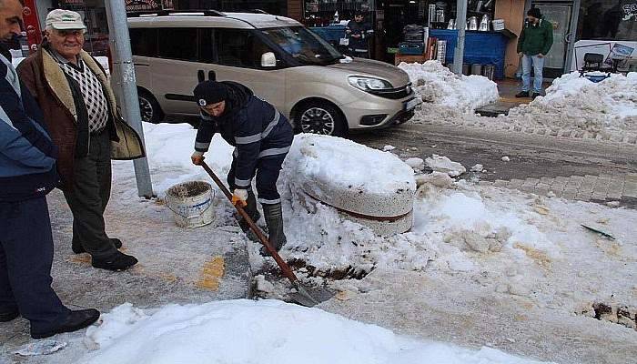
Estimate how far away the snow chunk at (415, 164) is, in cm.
710.7
